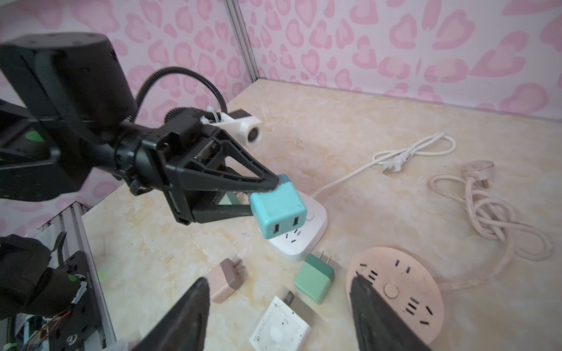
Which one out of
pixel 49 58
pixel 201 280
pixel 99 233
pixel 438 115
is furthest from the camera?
pixel 99 233

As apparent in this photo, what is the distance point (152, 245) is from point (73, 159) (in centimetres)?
27.2

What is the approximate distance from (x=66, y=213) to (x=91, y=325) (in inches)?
15.21

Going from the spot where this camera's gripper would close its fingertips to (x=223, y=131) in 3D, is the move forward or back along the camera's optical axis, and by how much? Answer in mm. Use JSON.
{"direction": "forward", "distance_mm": 100}

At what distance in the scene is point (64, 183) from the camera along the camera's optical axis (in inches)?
7.12

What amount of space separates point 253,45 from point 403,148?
25.79 inches

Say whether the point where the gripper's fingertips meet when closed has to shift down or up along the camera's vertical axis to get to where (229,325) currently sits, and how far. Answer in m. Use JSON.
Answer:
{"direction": "down", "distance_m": 0.148}

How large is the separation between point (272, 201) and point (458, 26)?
499mm

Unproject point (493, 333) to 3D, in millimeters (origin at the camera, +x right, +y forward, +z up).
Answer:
(228, 208, -156)

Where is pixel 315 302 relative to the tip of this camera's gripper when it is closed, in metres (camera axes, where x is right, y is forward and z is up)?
(0.048, 0.159, -0.102)

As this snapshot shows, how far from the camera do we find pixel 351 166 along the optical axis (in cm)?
40.0

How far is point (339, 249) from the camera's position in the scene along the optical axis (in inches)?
11.97

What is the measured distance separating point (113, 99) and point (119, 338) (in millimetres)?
344

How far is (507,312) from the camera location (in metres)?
0.215

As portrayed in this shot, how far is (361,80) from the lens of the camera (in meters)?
0.566

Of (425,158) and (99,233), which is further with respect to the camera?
(99,233)

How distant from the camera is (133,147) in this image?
0.602ft

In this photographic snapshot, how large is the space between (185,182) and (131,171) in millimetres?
66

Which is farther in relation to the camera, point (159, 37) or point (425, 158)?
point (159, 37)

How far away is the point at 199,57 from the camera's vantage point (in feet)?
2.244

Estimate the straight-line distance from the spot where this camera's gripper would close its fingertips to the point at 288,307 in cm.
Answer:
18.6

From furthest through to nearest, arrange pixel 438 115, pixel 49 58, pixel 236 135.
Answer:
pixel 438 115 > pixel 236 135 > pixel 49 58

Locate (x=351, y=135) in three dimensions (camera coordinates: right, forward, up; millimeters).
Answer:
(167, 454, 89)

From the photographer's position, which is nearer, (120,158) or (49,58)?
(49,58)

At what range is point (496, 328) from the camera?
0.210m

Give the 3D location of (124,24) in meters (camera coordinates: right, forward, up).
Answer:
(-0.414, 0.526, 0.382)

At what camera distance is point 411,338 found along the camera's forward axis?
0.197 feet
